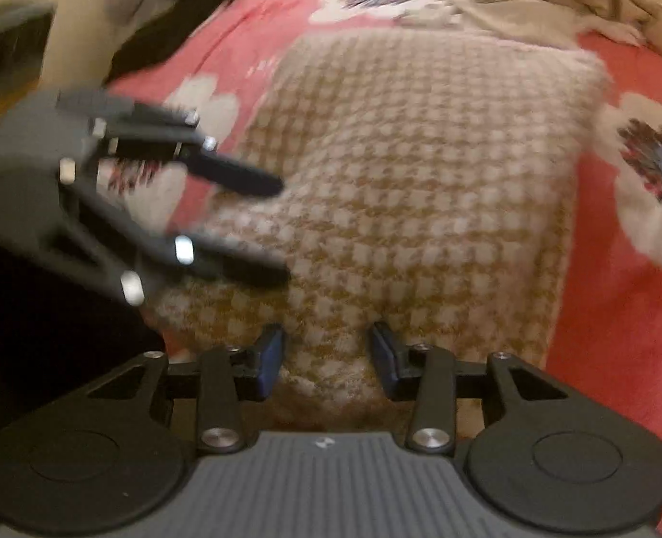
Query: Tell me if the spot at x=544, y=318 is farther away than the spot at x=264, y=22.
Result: no
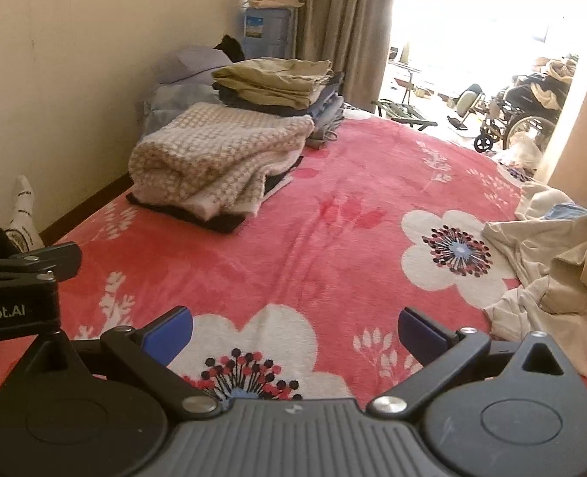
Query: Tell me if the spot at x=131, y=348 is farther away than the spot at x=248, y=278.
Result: no
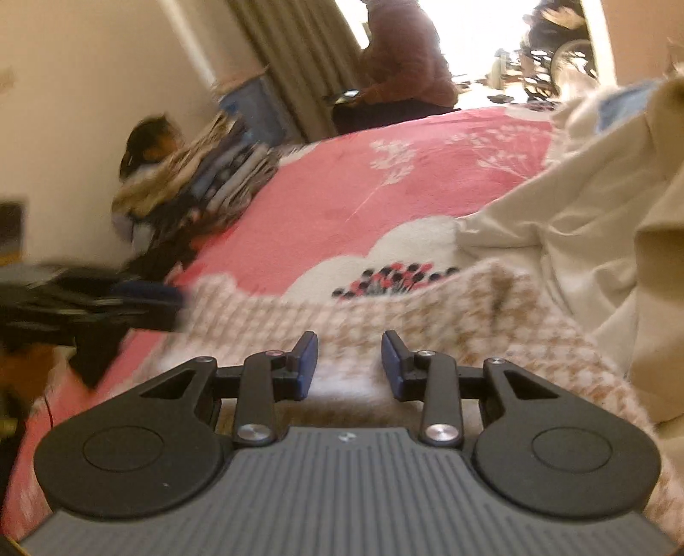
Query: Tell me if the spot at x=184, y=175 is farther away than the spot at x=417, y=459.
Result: yes
